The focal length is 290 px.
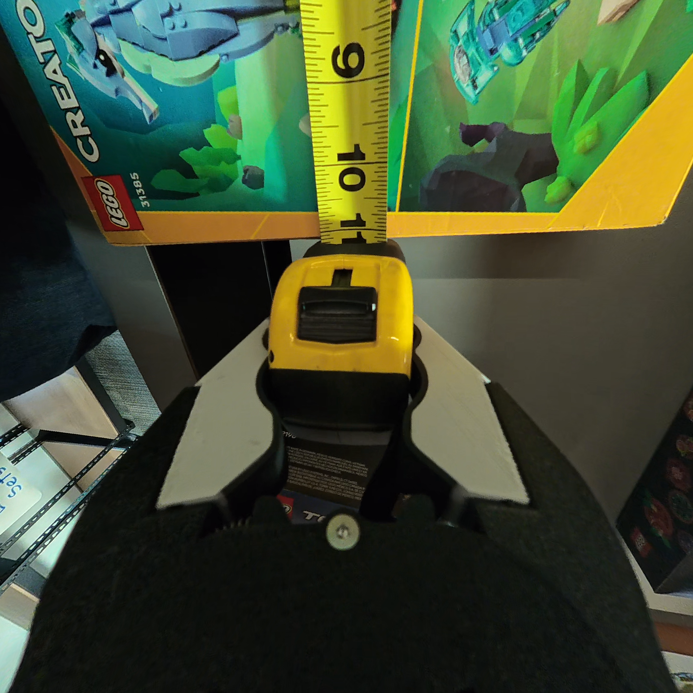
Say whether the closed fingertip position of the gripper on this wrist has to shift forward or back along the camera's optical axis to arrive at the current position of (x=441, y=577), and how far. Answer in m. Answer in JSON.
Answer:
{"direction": "back", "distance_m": 0.106}

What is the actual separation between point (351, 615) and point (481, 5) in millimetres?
158

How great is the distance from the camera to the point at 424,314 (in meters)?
0.213

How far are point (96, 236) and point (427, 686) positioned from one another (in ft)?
0.991

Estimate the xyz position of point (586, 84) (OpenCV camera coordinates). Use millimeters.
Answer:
(79, -87, 96)

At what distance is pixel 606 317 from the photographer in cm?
19.2

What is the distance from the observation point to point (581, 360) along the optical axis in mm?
211

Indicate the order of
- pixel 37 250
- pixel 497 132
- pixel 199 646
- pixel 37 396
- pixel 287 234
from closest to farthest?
pixel 199 646 → pixel 497 132 → pixel 287 234 → pixel 37 250 → pixel 37 396

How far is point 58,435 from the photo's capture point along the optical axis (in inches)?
63.24

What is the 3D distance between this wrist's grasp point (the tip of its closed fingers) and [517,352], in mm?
145

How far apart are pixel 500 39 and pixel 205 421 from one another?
14.9 cm

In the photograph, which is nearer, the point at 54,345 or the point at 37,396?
the point at 54,345

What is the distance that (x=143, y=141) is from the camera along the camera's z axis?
12.7cm

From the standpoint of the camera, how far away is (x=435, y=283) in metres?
0.199

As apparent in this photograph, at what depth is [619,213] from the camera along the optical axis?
11.4 centimetres

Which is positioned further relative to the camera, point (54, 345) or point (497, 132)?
point (54, 345)

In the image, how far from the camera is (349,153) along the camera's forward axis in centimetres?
11.4

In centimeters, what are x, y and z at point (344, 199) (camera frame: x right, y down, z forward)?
(-0.1, -6.3, 12.4)

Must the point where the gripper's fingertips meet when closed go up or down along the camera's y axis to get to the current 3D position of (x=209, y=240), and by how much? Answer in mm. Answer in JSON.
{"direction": "up", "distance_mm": 38}

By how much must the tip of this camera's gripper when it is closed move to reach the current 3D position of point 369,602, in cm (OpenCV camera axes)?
(0.4, 5.3, -10.9)

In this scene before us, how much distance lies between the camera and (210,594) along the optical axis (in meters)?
0.044

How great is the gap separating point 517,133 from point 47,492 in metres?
2.529

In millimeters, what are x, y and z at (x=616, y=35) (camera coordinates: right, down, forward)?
(83, -96, 90)

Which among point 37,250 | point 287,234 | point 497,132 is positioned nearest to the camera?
point 497,132

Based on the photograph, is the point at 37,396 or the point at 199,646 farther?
the point at 37,396

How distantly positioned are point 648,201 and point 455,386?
108 millimetres
